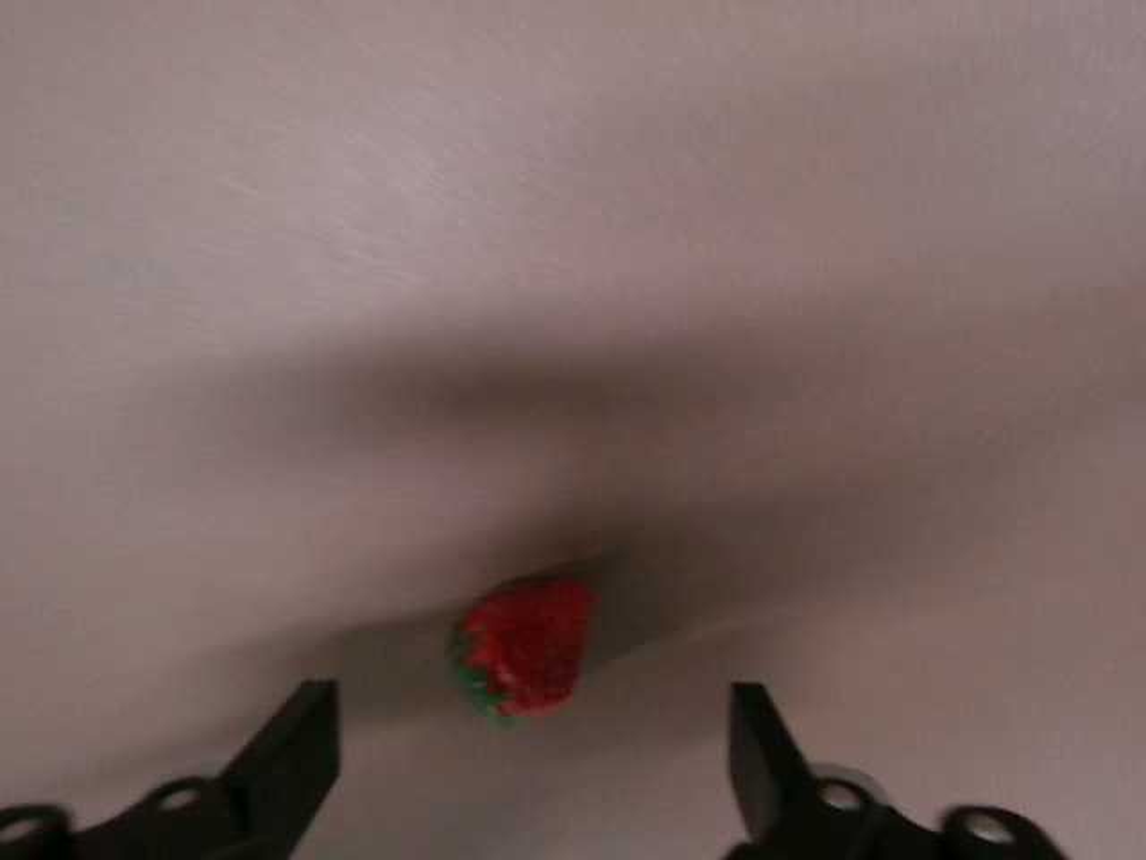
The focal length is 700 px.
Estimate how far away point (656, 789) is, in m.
0.20
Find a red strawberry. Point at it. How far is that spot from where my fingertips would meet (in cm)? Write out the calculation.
Where the fingertips would meet: pixel (535, 700), depth ~ 16.4 cm
Red strawberry: pixel (514, 649), depth ~ 15.9 cm
Forward = object depth - fingertip depth = 15.9 - 16.4 = -0.5 cm
Right of the fingertips ~ -0.4 cm
Down from the fingertips ~ -1.4 cm
Distance = sqrt(forward**2 + right**2 + down**2) = sqrt((-0.5)**2 + (-0.4)**2 + (-1.4)**2) = 1.5 cm
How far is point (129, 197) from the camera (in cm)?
14.9
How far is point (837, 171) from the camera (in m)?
0.17
